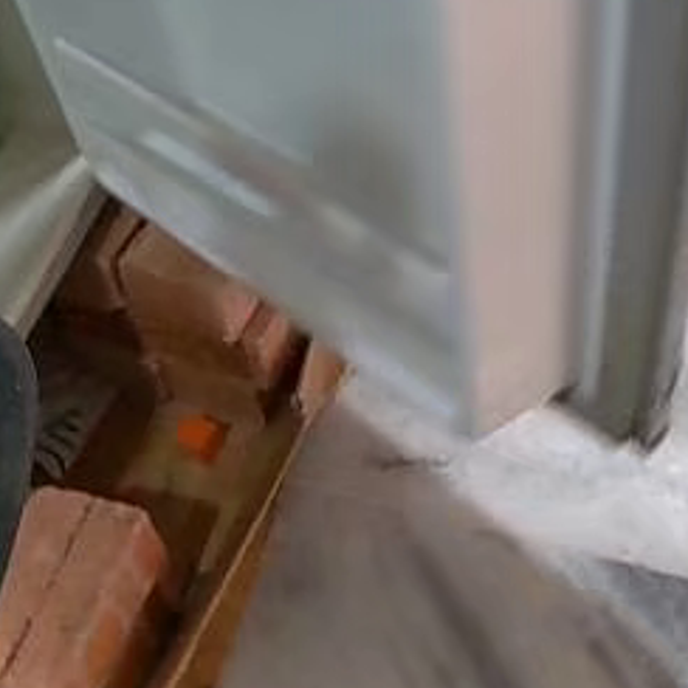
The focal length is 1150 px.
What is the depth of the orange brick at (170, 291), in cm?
89.7
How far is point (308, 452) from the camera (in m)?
0.99
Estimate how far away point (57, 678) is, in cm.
78.2
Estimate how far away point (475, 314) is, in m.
0.52
